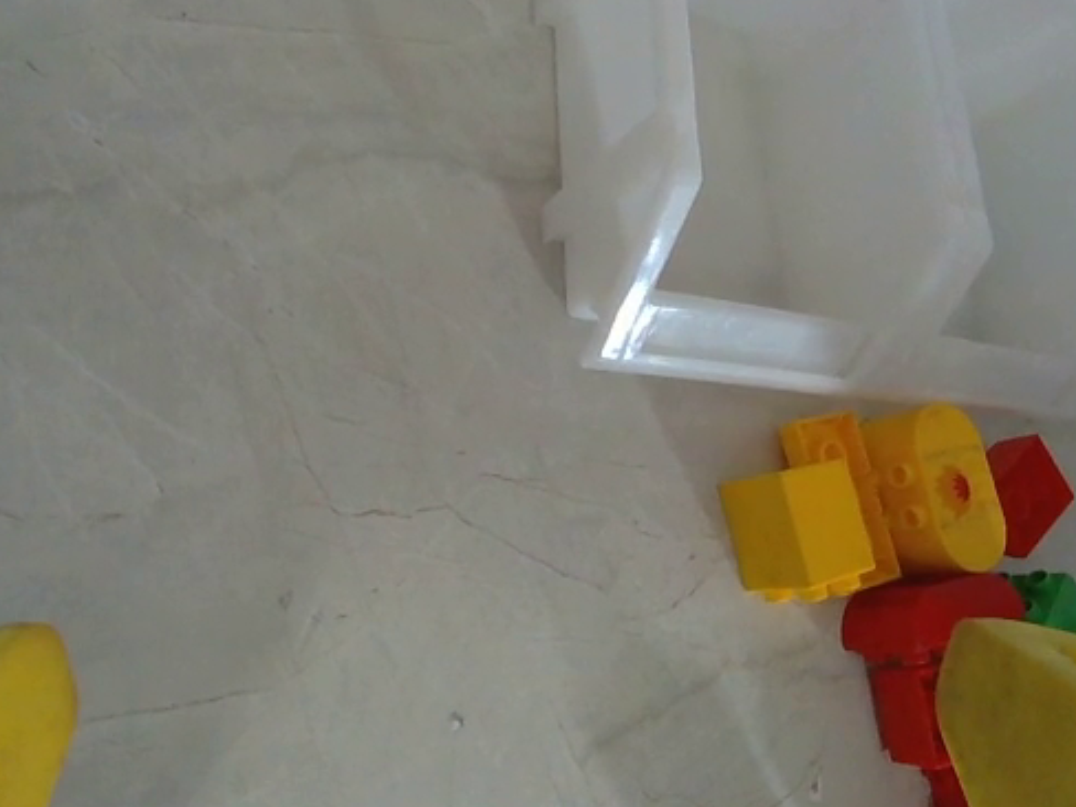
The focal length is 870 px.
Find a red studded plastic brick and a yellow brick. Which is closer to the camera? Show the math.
Red studded plastic brick: pixel (1035, 495), depth: about 35.3 cm
Yellow brick: pixel (797, 521), depth: about 28.1 cm
Comparison: 28.1 < 35.3
Closer to the camera: yellow brick
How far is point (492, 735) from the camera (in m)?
0.248
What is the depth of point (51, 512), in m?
0.215
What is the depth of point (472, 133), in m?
0.304
